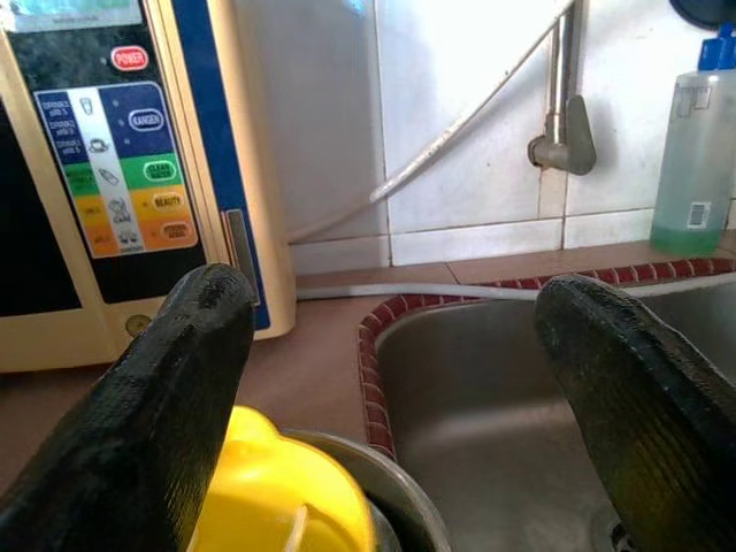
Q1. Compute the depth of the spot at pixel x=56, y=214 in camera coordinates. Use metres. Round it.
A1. 0.27 m or so.

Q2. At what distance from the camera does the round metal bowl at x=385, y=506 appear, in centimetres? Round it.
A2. I'd say 20 cm.

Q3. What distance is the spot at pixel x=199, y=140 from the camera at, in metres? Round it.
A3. 0.27 m from the camera.

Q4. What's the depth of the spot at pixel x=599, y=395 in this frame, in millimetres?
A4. The depth is 79 mm.

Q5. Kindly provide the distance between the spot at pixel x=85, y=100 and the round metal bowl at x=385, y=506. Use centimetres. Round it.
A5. 26 cm

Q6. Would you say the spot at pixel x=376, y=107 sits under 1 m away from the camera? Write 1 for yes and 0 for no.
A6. 1

